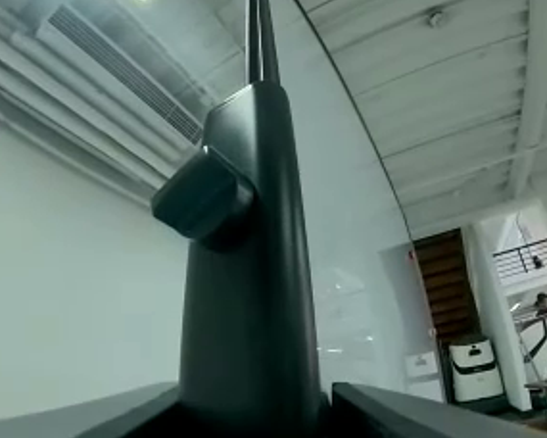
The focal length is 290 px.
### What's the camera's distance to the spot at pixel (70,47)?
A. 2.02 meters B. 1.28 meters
B

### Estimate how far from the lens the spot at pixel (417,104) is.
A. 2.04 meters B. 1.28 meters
A

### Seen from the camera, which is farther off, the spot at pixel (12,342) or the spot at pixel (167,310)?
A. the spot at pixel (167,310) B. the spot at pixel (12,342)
A

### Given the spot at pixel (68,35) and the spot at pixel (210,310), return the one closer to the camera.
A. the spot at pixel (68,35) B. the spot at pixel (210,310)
B

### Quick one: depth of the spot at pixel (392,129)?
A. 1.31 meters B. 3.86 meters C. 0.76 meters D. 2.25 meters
D

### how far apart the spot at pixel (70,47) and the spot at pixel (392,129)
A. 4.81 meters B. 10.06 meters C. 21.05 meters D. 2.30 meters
D

